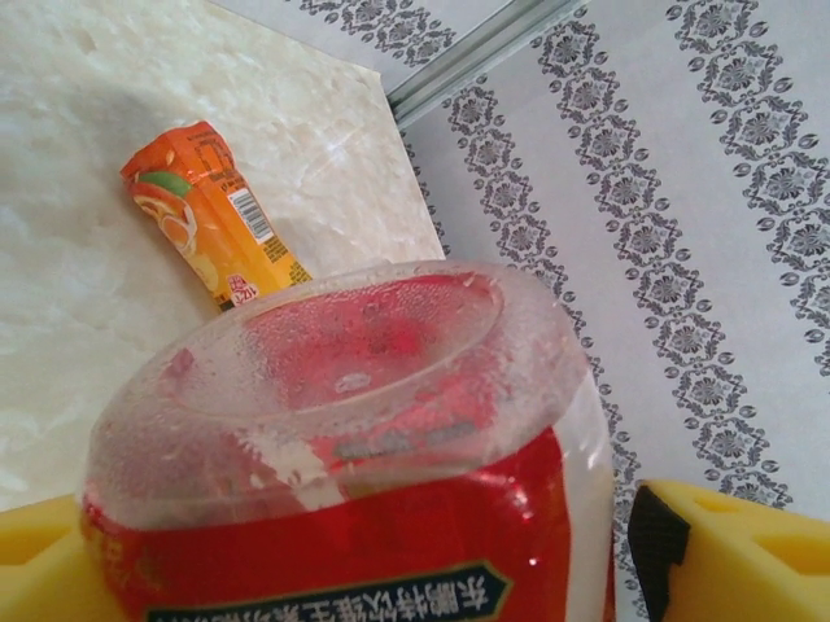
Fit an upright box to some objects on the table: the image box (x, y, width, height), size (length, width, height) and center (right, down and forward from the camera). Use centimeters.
1. orange snack packet: [121, 121, 190, 190], [10.9, 4.1, 6.3], [-12.9, -4.8, 31.3] cm

